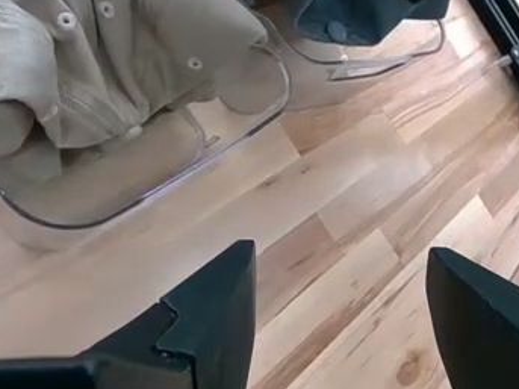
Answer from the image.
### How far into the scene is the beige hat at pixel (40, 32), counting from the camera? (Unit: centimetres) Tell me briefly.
About 22.3 cm from the camera.

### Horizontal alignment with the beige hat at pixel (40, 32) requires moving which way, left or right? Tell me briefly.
Left, no doubt.

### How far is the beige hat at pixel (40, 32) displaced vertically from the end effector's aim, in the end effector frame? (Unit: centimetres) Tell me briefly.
Should be 4.5 cm up.

